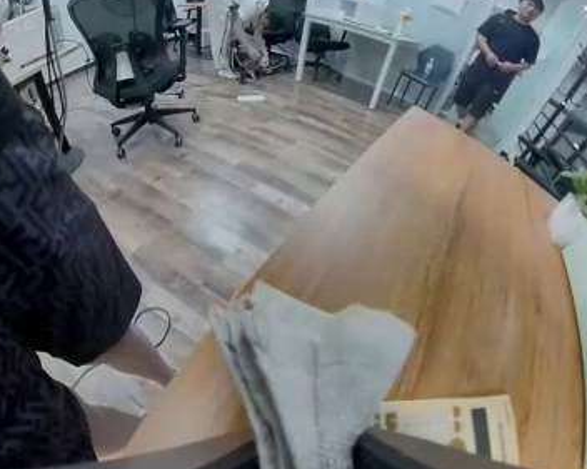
How far away from the viewer does the spot at pixel (290, 419) sit in m?
The picture puts the spot at pixel (290, 419) at a depth of 0.08 meters.
how far is it the spot at pixel (290, 419) to the spot at pixel (222, 192)
[m]
Taking depth into account, the spot at pixel (290, 419) and the spot at pixel (222, 192) are 1.26 meters apart.
Now find how far the spot at pixel (157, 254) is from the spot at pixel (99, 262). [m]
The distance from the spot at pixel (99, 262) to the spot at pixel (157, 254) is 0.83 meters.
Find the distance between the spot at pixel (145, 136) and the camera. [m]
The distance between the lens and the spot at pixel (145, 136) is 1.56 meters.
How much further from the camera does the spot at pixel (326, 84) appear to be than the spot at pixel (344, 156) in m?
Measured from the camera, the spot at pixel (326, 84) sits behind the spot at pixel (344, 156) by 0.88 meters.
